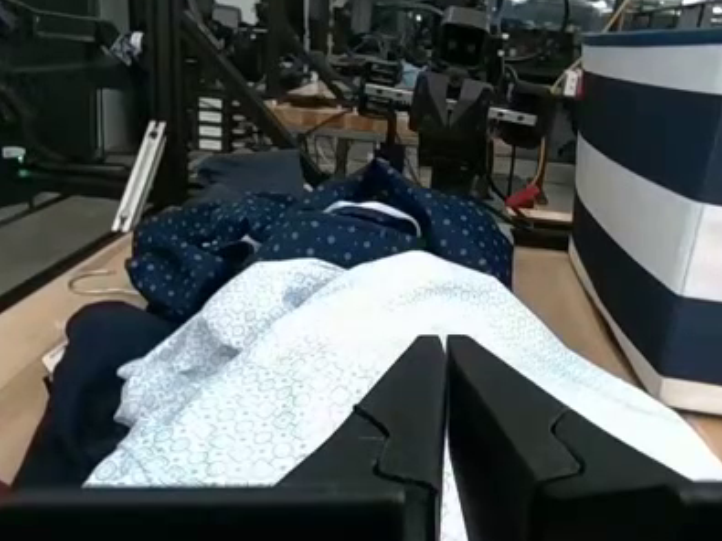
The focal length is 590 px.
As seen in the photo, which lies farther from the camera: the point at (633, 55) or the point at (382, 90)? point at (382, 90)
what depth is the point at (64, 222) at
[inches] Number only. 27.6
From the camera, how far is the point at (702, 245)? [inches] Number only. 14.2
